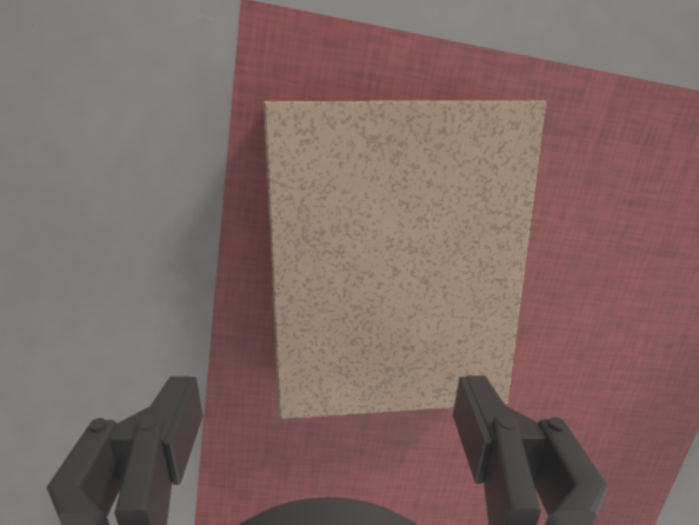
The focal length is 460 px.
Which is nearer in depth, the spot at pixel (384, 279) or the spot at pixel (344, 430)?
The spot at pixel (384, 279)
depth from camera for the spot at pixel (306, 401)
18.3 cm
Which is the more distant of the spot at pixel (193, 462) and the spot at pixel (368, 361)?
The spot at pixel (193, 462)
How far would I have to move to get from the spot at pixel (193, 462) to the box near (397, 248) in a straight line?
14.9 cm
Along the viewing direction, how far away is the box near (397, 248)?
17.1 cm
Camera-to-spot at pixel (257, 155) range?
18.4 cm
